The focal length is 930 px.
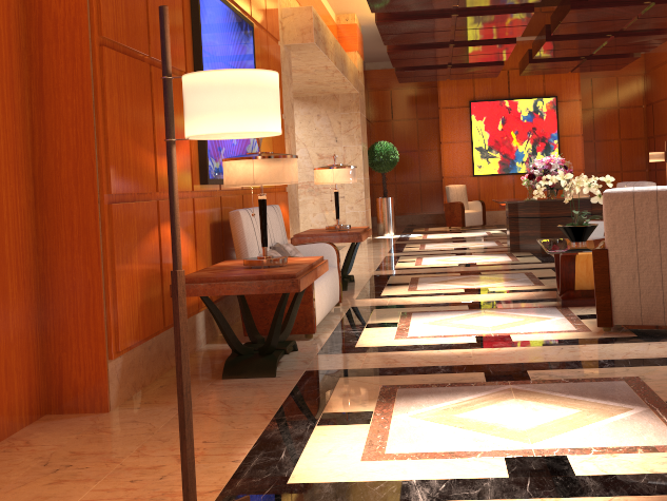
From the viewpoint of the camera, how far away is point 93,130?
468cm

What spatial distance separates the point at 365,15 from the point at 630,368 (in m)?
12.9

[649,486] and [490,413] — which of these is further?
[490,413]

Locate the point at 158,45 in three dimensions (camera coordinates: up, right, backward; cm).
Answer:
(124, -106, -566)

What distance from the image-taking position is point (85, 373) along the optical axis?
4.77m

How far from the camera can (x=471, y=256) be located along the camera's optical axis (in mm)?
12906

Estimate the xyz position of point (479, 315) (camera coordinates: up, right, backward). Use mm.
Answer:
(-510, 1148, -7319)

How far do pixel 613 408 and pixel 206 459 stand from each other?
183 cm

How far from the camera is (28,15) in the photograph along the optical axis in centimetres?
467

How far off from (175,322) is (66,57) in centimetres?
224

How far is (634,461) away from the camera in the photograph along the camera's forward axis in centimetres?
346

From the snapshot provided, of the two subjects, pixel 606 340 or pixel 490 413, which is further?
pixel 606 340

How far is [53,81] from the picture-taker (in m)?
4.68

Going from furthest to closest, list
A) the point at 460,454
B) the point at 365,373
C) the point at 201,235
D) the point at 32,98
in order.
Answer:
the point at 201,235
the point at 365,373
the point at 32,98
the point at 460,454

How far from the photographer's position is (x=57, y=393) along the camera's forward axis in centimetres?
479

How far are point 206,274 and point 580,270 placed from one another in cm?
343

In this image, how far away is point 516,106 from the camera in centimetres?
2099

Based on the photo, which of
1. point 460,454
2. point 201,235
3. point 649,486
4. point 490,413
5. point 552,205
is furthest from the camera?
point 552,205

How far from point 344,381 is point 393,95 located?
18975mm

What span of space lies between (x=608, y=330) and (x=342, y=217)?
35.8ft

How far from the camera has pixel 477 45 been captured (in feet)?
50.2

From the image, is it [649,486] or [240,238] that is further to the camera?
[240,238]

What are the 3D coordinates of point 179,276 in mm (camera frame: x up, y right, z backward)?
(-81, -479, -2942)
